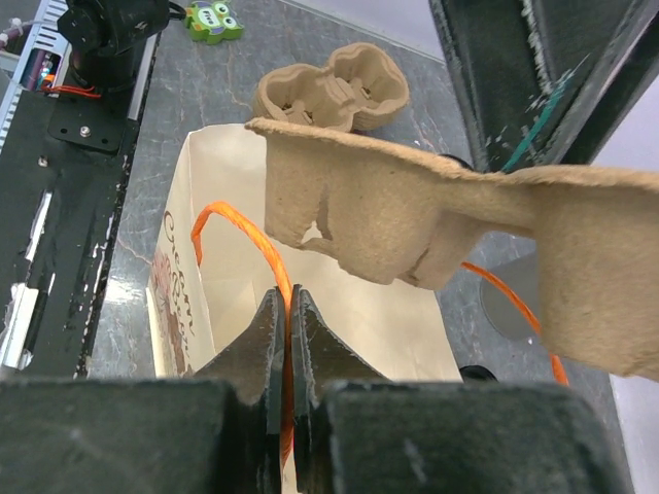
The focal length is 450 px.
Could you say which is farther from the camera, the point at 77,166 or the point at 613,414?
the point at 613,414

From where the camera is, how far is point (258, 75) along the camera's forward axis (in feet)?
1.928

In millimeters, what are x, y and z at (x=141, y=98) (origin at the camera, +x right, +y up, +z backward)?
(-218, 173, -498)

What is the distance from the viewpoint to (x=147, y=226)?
0.452 m

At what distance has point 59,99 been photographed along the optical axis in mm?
445

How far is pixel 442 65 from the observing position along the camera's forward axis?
77.4 centimetres

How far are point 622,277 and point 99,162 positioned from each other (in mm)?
473

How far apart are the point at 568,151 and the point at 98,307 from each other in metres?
0.401

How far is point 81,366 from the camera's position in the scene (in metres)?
0.382

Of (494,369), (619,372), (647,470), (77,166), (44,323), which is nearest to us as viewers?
(619,372)

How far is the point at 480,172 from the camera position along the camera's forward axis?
142 mm

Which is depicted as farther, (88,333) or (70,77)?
(70,77)

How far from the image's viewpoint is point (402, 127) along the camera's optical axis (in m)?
0.677

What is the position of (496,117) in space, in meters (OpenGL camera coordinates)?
(0.050, 0.039, -0.139)

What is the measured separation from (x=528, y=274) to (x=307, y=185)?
48.0 cm

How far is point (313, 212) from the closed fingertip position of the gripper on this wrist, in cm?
3.7

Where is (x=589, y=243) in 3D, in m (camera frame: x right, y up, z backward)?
(0.060, 0.001, -0.108)

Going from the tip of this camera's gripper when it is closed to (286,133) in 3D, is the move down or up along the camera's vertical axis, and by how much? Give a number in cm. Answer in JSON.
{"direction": "up", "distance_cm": 5.7}

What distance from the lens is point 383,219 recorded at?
0.147 meters

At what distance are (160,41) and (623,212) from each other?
57.4 cm

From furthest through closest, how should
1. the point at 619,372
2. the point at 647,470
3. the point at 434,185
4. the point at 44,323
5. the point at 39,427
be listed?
the point at 647,470 > the point at 44,323 > the point at 434,185 > the point at 619,372 > the point at 39,427

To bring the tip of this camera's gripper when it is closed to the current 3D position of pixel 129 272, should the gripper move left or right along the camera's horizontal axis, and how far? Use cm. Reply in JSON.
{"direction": "left", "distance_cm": 18.6}

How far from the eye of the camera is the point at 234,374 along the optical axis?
7.8cm

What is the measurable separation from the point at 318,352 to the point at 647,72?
0.140m

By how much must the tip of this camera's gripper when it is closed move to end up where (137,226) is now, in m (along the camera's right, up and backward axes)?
(-0.186, 0.038, -0.299)

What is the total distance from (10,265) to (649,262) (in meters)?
0.454

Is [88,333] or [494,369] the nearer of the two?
[88,333]
